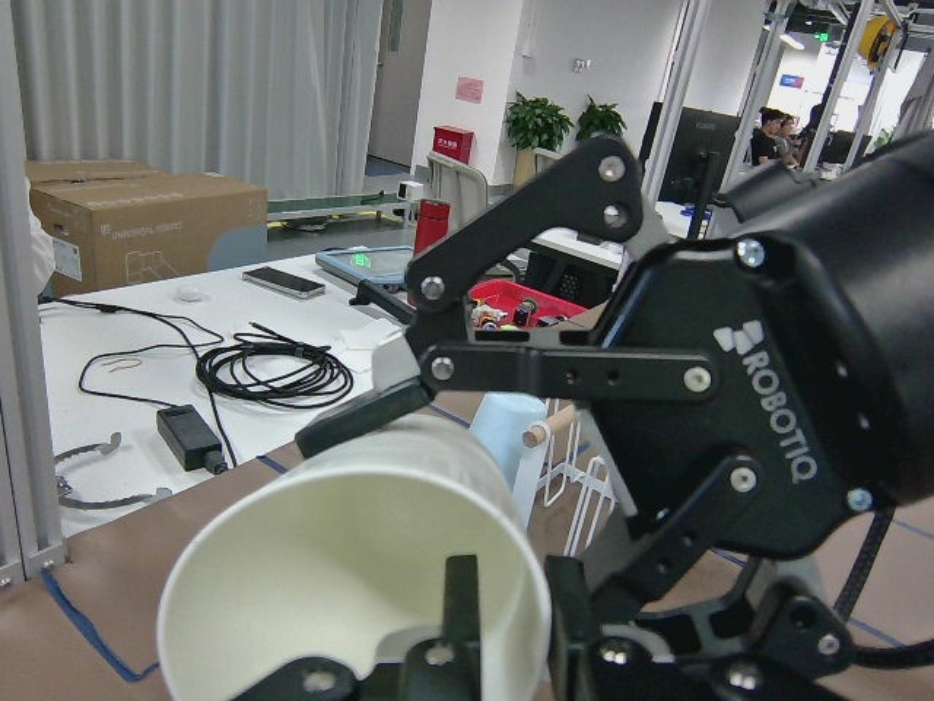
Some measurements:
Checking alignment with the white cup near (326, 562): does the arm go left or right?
left
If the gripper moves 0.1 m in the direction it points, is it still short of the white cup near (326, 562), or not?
no
